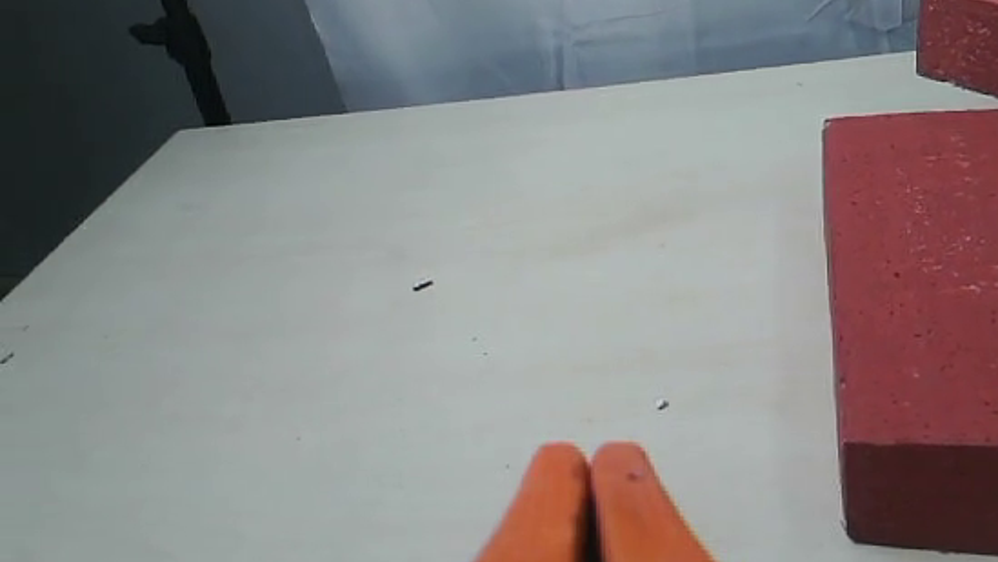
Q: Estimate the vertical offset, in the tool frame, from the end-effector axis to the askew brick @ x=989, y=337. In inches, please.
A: 2.4 inches down.
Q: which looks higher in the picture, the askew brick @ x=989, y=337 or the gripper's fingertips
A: The askew brick @ x=989, y=337.
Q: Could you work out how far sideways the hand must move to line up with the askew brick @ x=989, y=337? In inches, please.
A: 5.7 inches right.
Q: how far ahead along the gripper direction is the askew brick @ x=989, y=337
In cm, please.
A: 19.1 centimeters.
